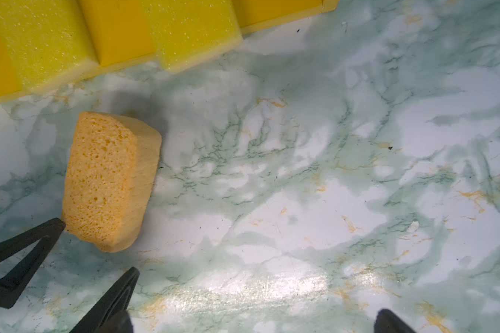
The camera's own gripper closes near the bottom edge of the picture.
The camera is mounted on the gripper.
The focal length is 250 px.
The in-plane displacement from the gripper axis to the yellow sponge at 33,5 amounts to 18.4 centimeters to the left and 12.0 centimeters up.
